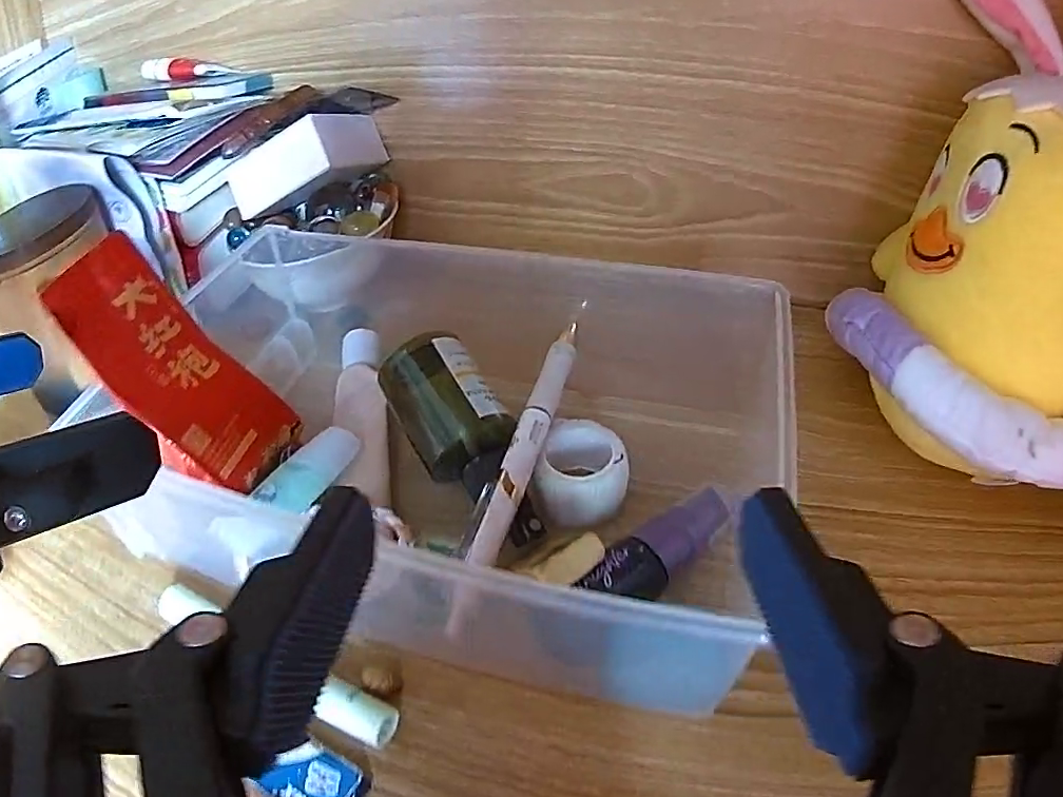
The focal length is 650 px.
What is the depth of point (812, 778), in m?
0.162
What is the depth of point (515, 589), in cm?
15.4
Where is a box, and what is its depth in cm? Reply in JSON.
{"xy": [684, 357], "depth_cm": 28.9}
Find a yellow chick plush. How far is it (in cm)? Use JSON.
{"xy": [1013, 338], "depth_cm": 19.1}
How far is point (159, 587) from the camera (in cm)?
22.5
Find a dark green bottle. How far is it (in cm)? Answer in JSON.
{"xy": [445, 405], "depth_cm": 25.1}
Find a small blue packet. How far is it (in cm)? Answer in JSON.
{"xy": [322, 786], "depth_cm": 16.0}
